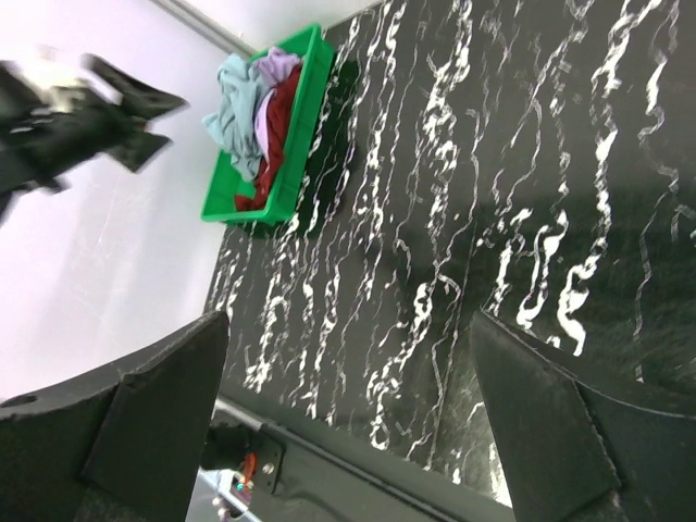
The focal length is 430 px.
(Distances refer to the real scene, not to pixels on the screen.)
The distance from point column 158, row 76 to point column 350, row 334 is 0.657 meters.
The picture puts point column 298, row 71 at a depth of 0.780 meters.
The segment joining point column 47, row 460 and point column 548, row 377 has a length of 0.092 meters.
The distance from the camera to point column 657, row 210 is 0.373 meters.
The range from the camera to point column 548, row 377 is 0.091 meters.
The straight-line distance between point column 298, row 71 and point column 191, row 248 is 0.421 meters.
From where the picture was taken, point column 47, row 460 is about 0.062 meters away.
